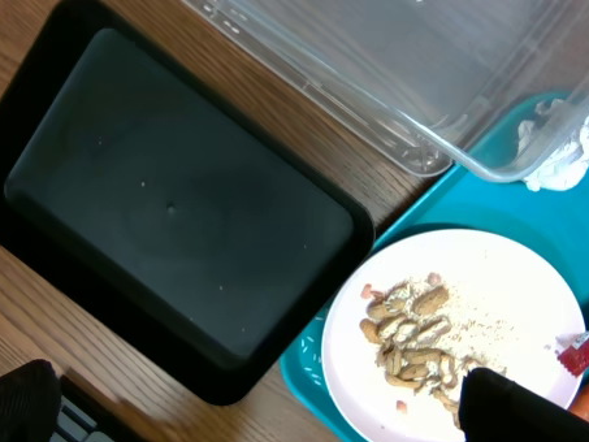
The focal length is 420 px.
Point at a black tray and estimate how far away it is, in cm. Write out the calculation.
Pixel: (125, 181)
Edge pixels: (7, 90), (306, 323)
Size in pixels = sqrt((306 - 7)^2 + (323 - 90)^2) = 379 px
Physical size ≈ 27.3 cm
Depth = focal length * physical size / size in pixels = 420 * 27.3 / 379 = 30.3 cm
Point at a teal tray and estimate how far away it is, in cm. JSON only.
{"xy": [588, 226], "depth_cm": 30.3}
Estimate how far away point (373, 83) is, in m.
0.305
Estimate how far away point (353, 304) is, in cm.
32.2
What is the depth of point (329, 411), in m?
0.343
